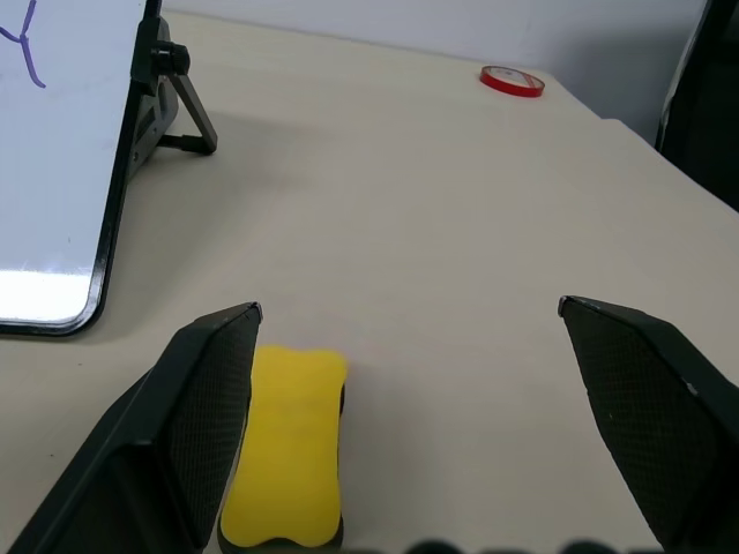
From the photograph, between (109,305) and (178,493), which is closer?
(178,493)

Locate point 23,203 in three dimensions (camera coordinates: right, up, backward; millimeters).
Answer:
(-134, 28, -177)

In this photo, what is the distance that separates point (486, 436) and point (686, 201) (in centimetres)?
33.3

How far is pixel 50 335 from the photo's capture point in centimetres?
17.1

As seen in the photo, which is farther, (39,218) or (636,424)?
(39,218)

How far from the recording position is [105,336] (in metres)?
0.18

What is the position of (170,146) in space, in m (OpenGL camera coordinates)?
(-0.123, 0.083, -0.287)

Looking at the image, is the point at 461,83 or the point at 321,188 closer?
the point at 321,188

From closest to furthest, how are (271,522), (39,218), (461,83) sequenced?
(271,522)
(39,218)
(461,83)

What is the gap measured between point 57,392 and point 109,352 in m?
0.02

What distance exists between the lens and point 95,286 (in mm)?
174

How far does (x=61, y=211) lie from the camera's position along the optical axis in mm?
178

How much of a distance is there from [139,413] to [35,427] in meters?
0.12

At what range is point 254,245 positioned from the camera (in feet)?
0.77

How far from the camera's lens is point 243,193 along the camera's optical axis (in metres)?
0.27

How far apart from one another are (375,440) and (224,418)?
9.4 cm

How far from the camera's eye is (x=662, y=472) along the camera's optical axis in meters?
0.07

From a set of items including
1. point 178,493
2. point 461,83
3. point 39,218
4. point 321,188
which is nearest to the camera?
point 178,493

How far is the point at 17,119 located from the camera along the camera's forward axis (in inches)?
7.25

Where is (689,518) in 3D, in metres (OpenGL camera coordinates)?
(0.046, -0.035, -0.064)

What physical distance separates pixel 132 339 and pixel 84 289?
0.086ft

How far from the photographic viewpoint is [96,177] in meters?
0.18
